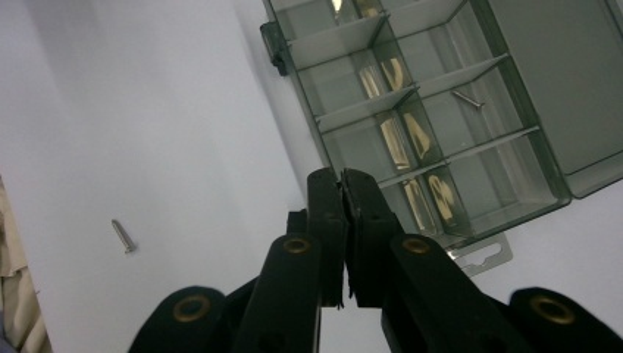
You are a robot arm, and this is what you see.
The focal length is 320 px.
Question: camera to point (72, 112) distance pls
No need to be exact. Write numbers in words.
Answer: Two hundred sixteen millimetres

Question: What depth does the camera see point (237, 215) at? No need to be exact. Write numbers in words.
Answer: Two hundred sixteen millimetres

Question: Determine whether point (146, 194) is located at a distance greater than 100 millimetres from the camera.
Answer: Yes

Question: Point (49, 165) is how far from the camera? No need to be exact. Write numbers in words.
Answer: Two hundred twelve millimetres

